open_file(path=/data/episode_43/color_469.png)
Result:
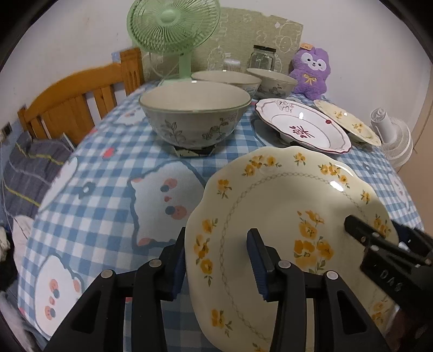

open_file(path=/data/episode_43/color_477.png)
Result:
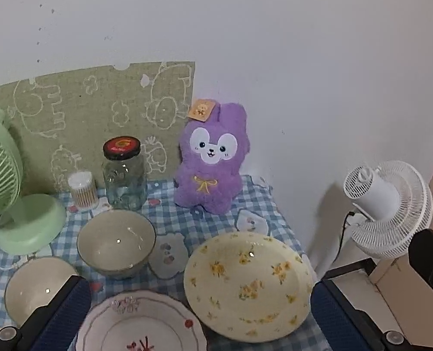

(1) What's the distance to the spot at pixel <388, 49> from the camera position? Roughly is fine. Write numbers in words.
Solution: five hundred fifty-one millimetres
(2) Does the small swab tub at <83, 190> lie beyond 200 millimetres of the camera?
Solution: yes
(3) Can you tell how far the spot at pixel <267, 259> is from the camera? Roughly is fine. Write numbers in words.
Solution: four hundred thirty-seven millimetres
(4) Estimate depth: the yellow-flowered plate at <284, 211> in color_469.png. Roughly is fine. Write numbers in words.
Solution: one hundred forty-four millimetres
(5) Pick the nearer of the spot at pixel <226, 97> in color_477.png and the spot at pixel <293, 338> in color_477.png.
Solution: the spot at pixel <293, 338> in color_477.png
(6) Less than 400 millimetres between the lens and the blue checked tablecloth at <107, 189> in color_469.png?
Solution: yes
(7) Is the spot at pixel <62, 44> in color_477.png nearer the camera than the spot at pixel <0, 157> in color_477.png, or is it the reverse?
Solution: the spot at pixel <0, 157> in color_477.png
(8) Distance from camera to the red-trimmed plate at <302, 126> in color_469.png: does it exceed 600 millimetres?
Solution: no
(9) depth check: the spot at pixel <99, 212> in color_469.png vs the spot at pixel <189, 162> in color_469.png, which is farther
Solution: the spot at pixel <189, 162> in color_469.png
